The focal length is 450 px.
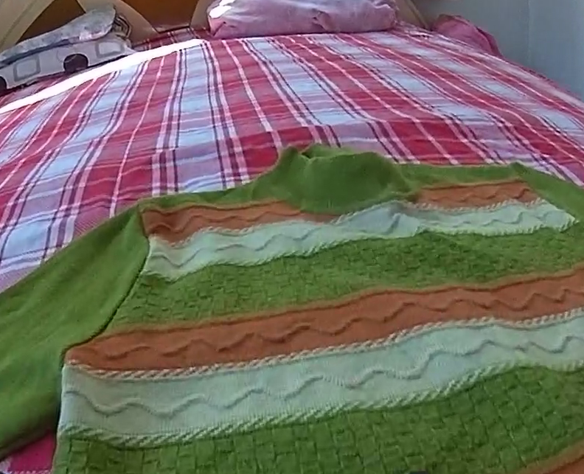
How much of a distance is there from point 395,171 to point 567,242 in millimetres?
144

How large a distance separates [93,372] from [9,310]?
120 mm

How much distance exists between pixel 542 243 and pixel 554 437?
0.169 m

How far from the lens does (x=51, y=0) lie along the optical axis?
1.373 meters

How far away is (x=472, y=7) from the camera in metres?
1.727

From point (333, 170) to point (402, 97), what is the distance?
0.337 metres

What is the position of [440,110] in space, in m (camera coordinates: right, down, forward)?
(0.197, -0.173, 0.560)

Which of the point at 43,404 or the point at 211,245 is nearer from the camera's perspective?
the point at 43,404

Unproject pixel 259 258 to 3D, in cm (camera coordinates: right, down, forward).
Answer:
(-2.0, 1.4, 28.8)

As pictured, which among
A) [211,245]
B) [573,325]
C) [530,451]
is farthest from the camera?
[211,245]

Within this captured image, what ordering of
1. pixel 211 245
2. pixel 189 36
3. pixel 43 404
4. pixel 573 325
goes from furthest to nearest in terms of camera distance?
1. pixel 189 36
2. pixel 211 245
3. pixel 573 325
4. pixel 43 404

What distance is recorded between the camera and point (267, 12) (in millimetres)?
1225

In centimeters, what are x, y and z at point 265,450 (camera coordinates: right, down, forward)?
(-0.9, 8.7, 17.1)

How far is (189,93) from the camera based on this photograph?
714 mm

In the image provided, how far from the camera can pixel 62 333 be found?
9.43 inches

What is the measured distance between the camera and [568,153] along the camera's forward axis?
1.516 feet

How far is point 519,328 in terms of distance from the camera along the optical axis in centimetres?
21.9

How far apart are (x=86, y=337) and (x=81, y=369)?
3.6cm

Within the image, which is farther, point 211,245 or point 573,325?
point 211,245

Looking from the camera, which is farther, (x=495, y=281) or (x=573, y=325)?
(x=495, y=281)

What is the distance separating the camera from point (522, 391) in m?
0.182

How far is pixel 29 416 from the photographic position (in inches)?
7.40

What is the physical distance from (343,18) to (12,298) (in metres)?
1.210
